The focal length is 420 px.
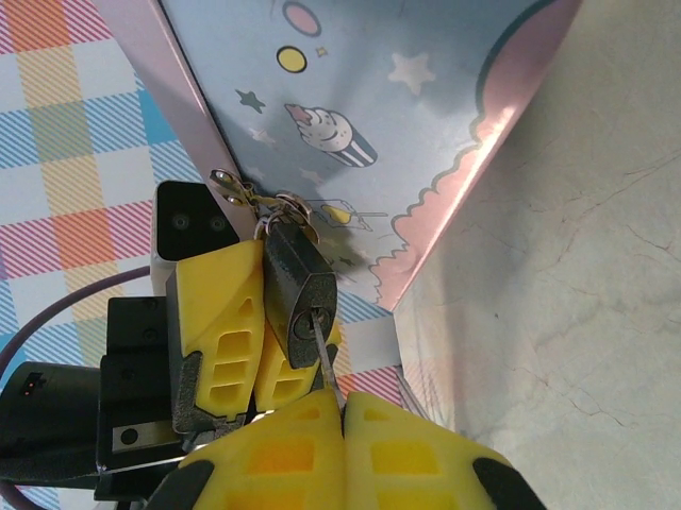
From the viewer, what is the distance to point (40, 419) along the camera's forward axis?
20.6 cm

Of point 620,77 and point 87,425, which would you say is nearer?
point 620,77

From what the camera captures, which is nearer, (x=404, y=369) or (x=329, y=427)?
(x=329, y=427)

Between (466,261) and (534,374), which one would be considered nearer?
(534,374)

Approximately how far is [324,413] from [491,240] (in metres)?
0.196

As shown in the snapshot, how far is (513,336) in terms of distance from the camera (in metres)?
0.240

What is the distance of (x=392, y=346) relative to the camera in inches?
28.33

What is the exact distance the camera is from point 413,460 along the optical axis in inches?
2.84

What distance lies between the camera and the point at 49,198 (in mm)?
674

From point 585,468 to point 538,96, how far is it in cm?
16.7

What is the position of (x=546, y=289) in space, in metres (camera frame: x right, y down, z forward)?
(0.099, 0.016, 0.196)

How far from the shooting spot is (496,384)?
0.917 ft

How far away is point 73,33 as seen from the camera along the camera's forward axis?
25.97 inches

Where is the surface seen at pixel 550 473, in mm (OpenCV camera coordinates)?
(117, 118, 224)

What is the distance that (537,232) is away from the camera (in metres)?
0.194

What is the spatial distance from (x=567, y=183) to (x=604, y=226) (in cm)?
2.6

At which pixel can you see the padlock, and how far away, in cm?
(302, 287), 10.4 cm

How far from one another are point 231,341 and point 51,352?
0.722 metres
